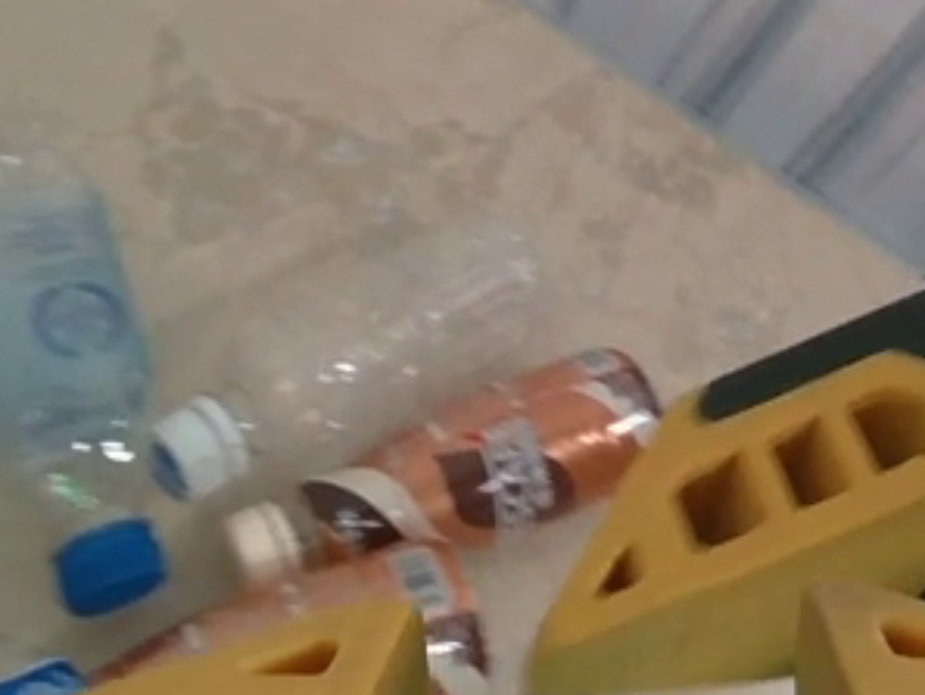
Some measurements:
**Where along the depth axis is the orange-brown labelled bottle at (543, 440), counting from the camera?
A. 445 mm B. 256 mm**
A

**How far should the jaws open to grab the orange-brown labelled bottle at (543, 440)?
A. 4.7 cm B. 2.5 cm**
A

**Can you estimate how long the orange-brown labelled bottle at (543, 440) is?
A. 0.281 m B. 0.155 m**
B

